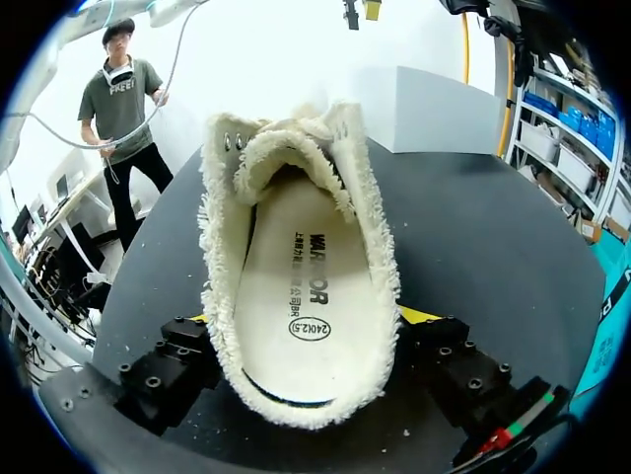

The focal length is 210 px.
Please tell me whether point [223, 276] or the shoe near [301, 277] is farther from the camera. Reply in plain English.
Seen from the camera, of point [223, 276] and the shoe near [301, 277] the further one is the shoe near [301, 277].
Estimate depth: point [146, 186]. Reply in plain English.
Point [146, 186] appears at a camera distance of 105.1 cm.
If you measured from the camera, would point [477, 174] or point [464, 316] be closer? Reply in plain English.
Of point [477, 174] and point [464, 316], the shallower in depth is point [464, 316].
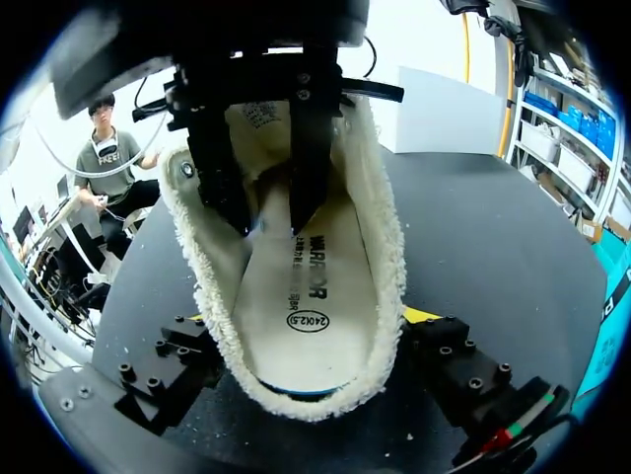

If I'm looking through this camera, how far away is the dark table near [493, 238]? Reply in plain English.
The distance from the camera to the dark table near [493, 238] comes out to 14.8 cm.
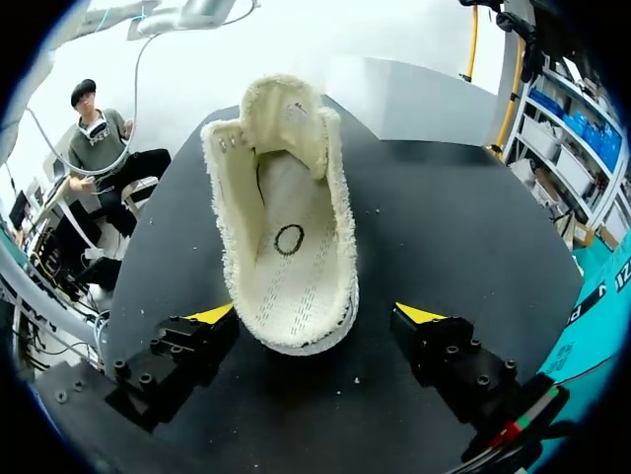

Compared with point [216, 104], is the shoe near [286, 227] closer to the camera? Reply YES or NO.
YES
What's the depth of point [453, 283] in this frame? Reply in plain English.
From the lens, point [453, 283] is about 14.9 cm away.
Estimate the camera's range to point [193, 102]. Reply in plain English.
The depth at point [193, 102] is 107.7 cm.
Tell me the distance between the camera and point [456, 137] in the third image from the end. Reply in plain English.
From the lens, point [456, 137] in the third image from the end is about 28.5 cm away.
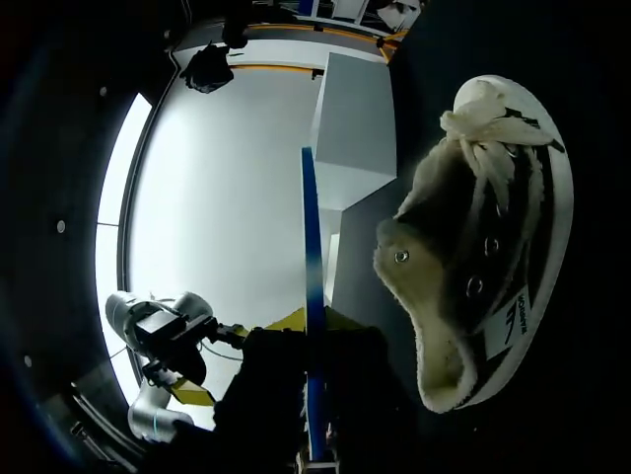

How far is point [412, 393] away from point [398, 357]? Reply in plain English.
The vector from point [412, 393] to point [398, 357] has a length of 6.2 cm.
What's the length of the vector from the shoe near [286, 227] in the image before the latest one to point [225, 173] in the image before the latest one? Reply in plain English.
The estimated distance from point [225, 173] in the image before the latest one to the shoe near [286, 227] in the image before the latest one is 7.1 cm.
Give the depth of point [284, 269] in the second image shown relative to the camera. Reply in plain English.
Point [284, 269] in the second image shown has a depth from the camera of 10.8 cm.
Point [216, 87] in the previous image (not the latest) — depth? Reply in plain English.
Measured from the camera, point [216, 87] in the previous image (not the latest) is 105.3 cm away.
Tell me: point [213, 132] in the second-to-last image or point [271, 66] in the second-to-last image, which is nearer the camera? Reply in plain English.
Between point [271, 66] in the second-to-last image and point [213, 132] in the second-to-last image, the nearer to the camera turns out to be point [213, 132] in the second-to-last image.
